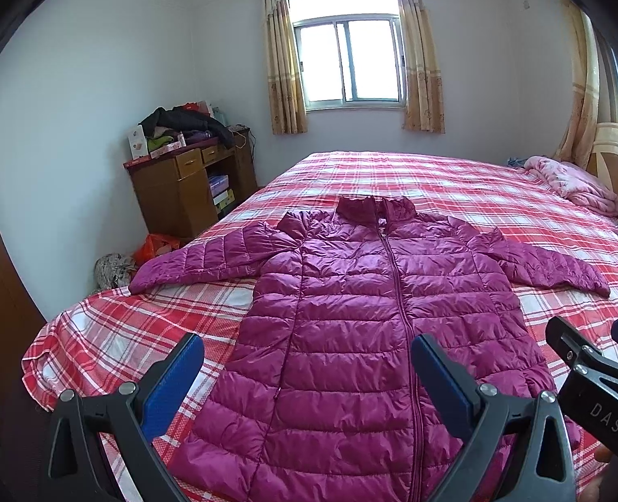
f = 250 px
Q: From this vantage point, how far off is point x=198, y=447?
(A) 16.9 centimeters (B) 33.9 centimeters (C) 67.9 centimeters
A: (A) 16.9 centimeters
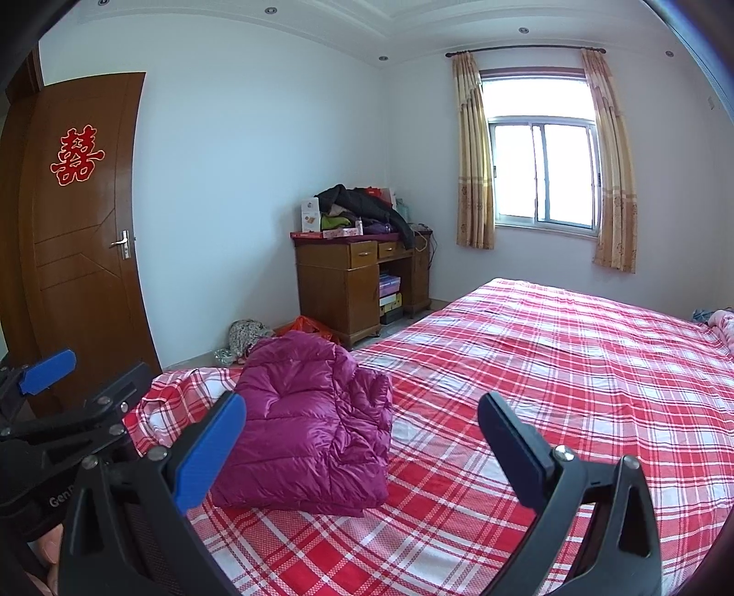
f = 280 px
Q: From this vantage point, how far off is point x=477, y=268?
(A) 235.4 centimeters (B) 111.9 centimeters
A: (A) 235.4 centimeters
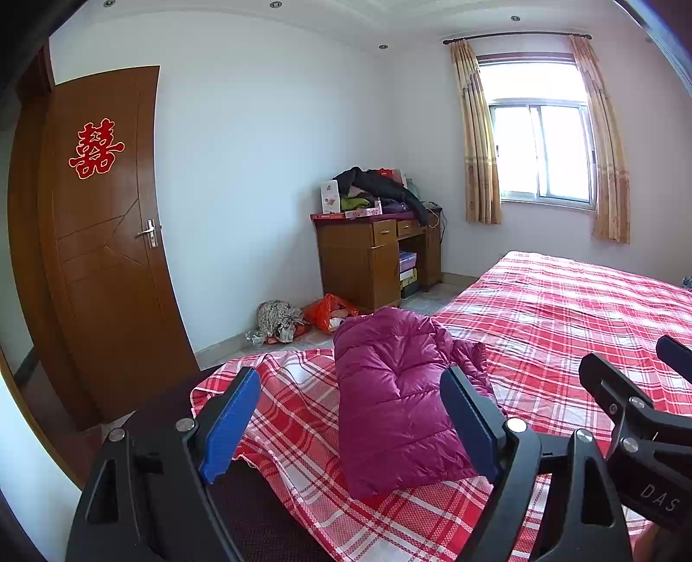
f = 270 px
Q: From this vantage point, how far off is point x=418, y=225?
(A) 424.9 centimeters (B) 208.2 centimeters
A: (B) 208.2 centimeters
